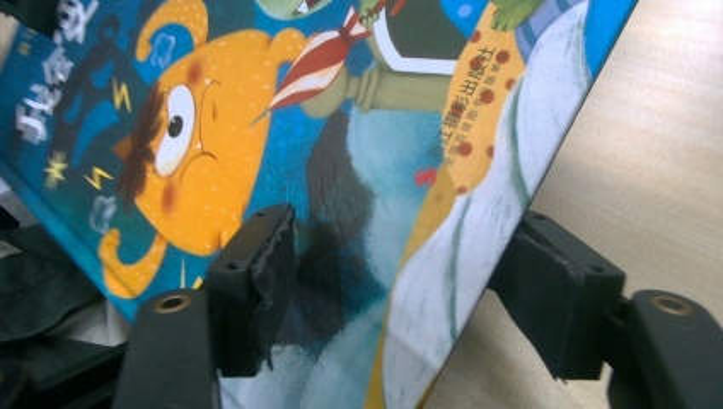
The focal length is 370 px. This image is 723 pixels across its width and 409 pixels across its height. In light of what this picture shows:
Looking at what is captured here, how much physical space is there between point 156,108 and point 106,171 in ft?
0.117

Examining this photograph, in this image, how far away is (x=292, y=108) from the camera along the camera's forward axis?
12.9 centimetres

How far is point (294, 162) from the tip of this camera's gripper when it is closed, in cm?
3.7

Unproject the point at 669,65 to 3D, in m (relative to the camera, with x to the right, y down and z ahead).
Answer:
(0.153, -0.070, 0.182)

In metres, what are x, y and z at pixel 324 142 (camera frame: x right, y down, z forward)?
(-0.010, -0.018, 0.107)

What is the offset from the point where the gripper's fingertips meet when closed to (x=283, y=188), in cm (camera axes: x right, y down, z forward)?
(-3.2, -1.4, 0.2)

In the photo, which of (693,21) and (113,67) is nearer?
(113,67)

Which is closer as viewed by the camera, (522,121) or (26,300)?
(522,121)

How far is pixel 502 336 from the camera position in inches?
4.78

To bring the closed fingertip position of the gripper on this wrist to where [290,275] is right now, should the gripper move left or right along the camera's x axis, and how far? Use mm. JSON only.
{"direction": "left", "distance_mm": 25}

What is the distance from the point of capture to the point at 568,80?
70 millimetres

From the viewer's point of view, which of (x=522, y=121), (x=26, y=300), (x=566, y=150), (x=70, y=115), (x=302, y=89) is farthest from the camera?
(x=26, y=300)

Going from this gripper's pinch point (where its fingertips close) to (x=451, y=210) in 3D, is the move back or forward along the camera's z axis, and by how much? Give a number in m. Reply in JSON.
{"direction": "back", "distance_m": 0.035}

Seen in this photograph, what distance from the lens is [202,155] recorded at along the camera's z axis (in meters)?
0.140

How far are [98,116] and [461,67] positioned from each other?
0.174 m

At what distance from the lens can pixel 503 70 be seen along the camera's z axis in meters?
0.080

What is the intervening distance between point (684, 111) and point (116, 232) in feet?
0.806

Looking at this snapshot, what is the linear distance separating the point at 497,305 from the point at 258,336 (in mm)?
91

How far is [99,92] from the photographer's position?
17.7 centimetres

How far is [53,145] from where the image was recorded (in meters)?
0.189

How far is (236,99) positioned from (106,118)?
76 millimetres

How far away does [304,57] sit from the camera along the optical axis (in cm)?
12.6

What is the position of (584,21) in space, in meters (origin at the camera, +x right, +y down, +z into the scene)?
(0.051, -0.042, 0.084)

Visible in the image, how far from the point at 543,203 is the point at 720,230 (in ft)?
0.187

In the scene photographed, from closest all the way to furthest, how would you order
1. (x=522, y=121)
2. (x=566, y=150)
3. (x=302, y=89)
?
(x=522, y=121)
(x=302, y=89)
(x=566, y=150)

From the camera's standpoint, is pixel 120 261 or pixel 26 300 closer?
pixel 120 261

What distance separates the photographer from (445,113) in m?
0.081
